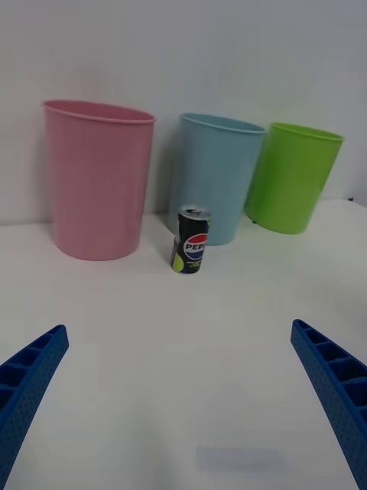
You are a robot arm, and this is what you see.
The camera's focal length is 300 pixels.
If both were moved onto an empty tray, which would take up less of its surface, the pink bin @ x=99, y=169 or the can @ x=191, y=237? The can.
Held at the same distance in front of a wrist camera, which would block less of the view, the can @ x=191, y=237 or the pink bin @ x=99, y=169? The can.
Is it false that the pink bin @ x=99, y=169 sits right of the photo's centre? Yes.
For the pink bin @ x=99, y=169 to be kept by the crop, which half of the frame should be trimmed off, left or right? Right.
